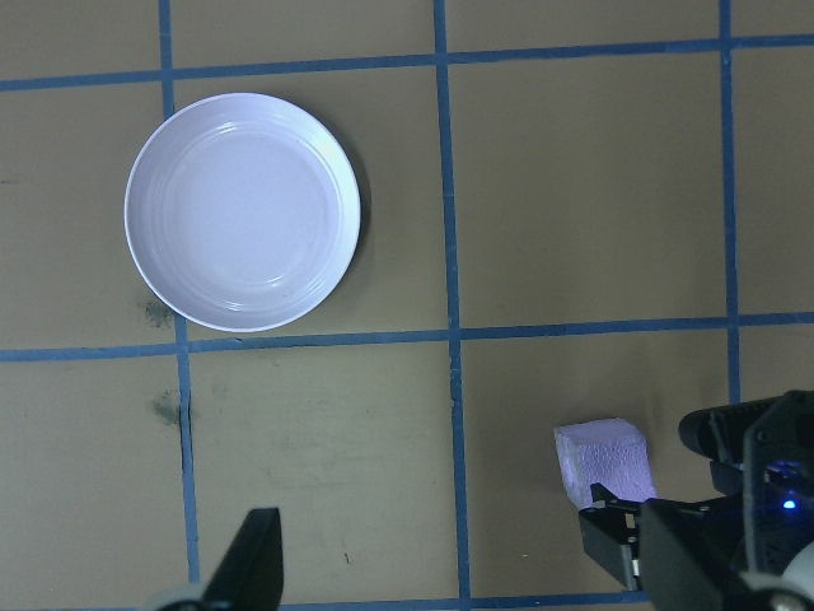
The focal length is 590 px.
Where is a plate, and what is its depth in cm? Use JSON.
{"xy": [243, 211], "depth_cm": 51.4}
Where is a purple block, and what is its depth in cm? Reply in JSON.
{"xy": [604, 462], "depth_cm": 45.1}
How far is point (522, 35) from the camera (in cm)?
50.7
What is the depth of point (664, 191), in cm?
50.7
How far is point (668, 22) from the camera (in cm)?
50.4
